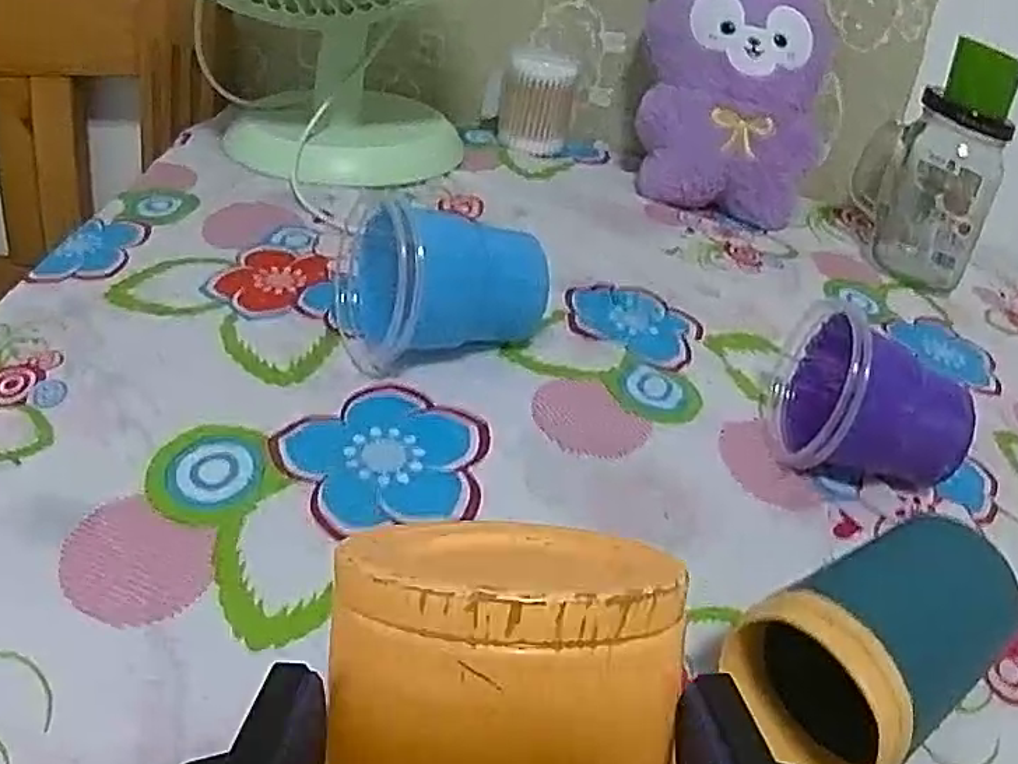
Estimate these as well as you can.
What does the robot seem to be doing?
It seems to be picking up or moving an orange cylindrical object on a table.

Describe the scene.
A gripper holds an orange cylindrical object over a table covered with a floral cloth. Several cup-like containers lie on their sides, including a blue one, a purple one and a teal one with a yellow rim. At the back are a pale green fan, a tub of cotton swabs, a plush toy and a glass jar with a handle.

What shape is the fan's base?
Round and domed

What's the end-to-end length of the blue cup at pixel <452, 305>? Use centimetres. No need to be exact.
around 10 cm

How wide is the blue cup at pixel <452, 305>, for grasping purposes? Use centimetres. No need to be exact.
around 6 cm

